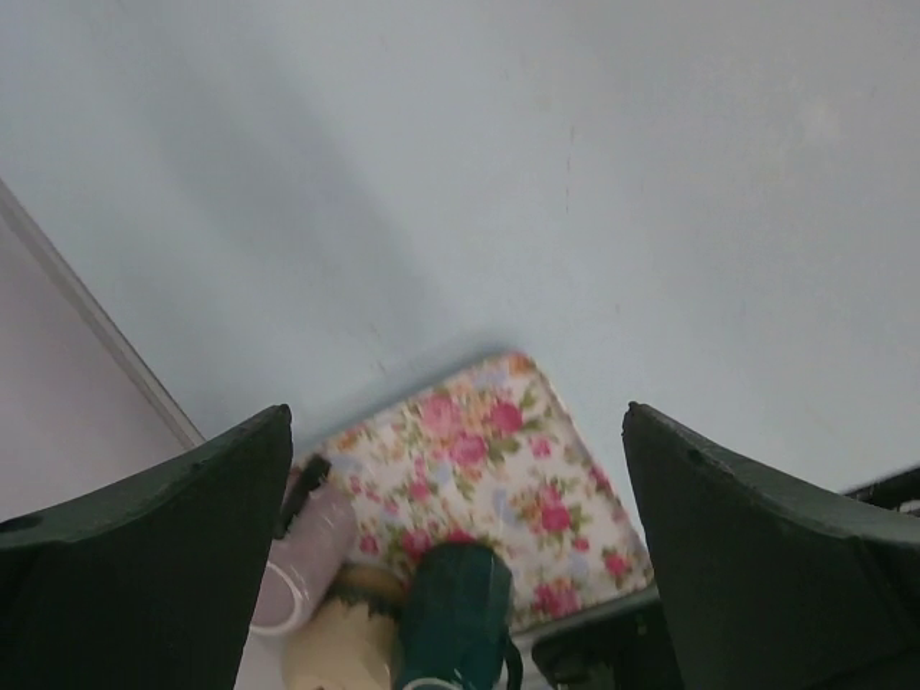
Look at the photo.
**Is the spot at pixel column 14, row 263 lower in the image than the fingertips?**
No.

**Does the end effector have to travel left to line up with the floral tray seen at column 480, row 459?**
no

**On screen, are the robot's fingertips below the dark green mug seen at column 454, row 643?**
No.

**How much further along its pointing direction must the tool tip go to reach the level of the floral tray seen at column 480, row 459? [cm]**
12.3cm more.

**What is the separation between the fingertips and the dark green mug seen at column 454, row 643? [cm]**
About 27.8cm.

